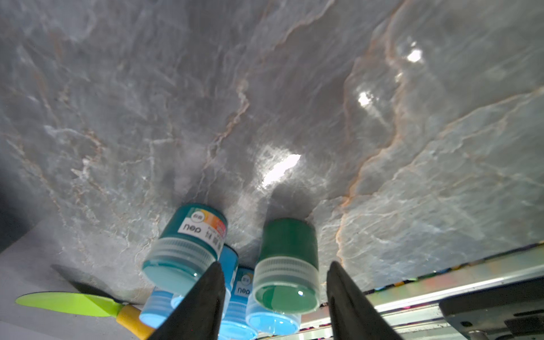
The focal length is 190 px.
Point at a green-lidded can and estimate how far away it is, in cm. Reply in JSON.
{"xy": [286, 285], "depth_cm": 8.4}
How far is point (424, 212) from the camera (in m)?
0.10
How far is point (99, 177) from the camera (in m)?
0.11
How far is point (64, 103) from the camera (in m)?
0.08
